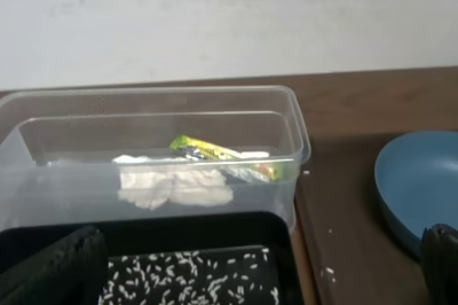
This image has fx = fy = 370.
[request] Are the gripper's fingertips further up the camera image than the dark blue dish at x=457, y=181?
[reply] no
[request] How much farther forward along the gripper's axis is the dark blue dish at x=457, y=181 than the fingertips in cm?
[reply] ~29.4 centimetres
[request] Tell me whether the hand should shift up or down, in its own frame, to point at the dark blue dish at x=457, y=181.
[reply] down
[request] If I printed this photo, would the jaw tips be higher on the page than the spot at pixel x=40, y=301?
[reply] yes
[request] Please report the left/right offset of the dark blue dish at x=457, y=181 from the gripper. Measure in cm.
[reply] right by 23.4 centimetres
